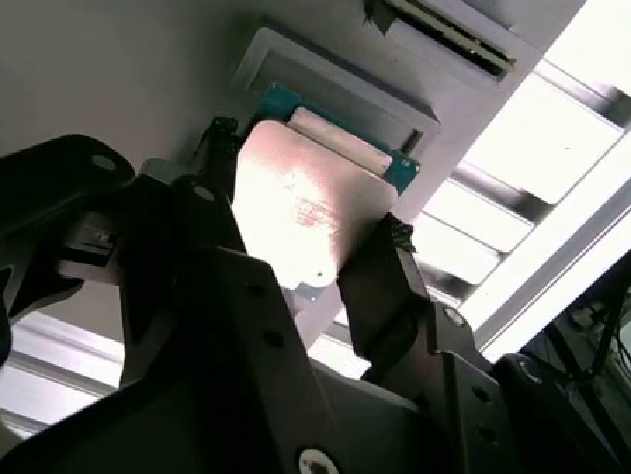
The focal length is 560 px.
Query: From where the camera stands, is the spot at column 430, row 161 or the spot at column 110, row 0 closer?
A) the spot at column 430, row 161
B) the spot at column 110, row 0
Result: B
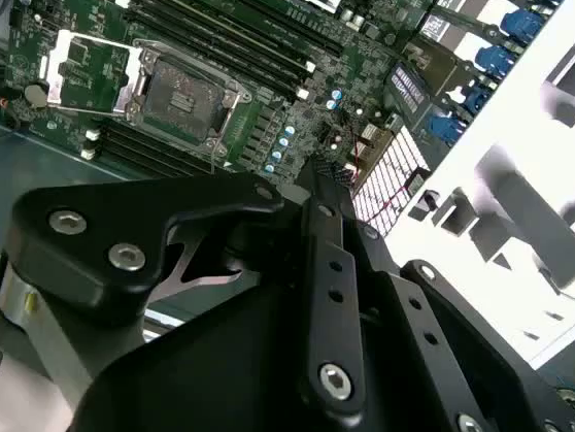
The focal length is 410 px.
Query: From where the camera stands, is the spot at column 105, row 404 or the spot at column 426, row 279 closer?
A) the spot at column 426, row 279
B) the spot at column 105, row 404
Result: B
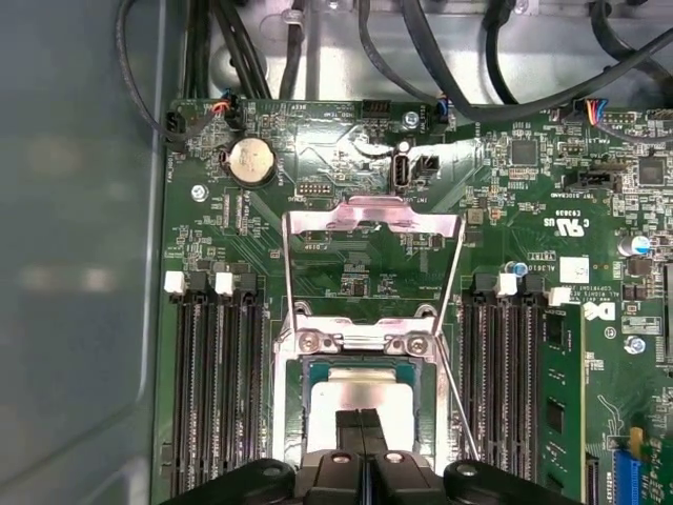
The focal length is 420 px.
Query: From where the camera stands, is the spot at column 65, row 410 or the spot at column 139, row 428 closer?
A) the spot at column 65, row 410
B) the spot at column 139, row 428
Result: A
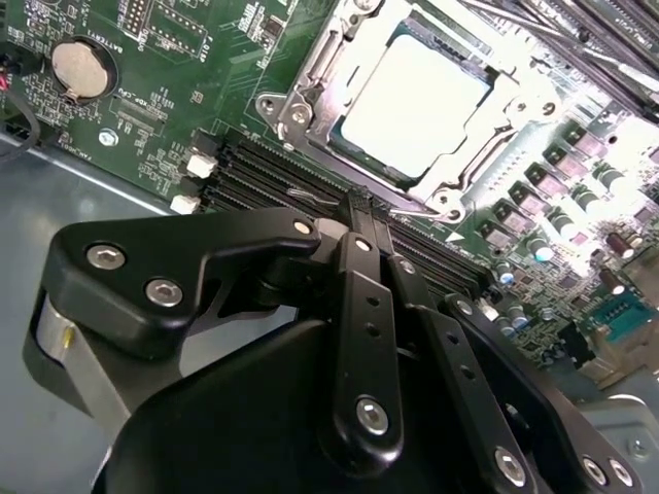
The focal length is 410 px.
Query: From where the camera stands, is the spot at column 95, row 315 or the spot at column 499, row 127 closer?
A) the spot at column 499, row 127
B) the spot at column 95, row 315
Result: B
